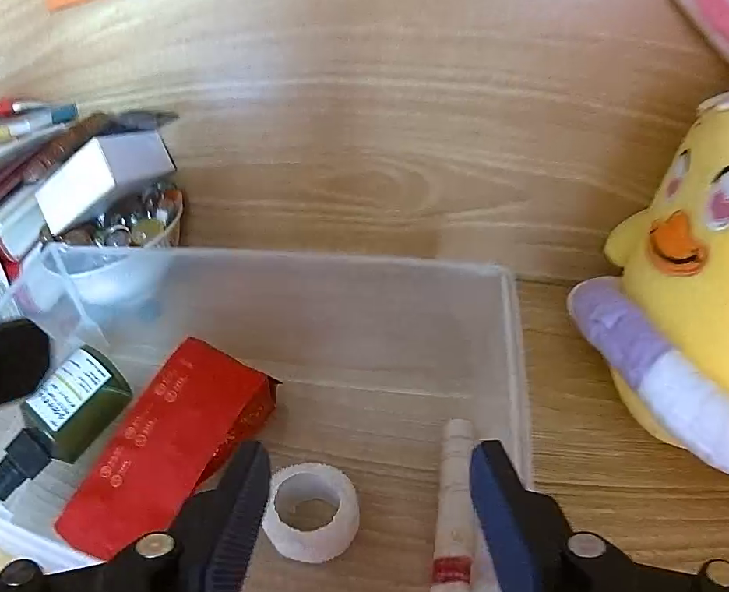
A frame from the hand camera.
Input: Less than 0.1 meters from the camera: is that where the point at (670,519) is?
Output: No.
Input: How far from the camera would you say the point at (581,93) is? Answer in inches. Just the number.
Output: 9.4
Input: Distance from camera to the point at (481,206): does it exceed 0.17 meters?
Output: Yes.
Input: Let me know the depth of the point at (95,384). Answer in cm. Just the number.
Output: 20.9
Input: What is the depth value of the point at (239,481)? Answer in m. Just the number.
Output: 0.098
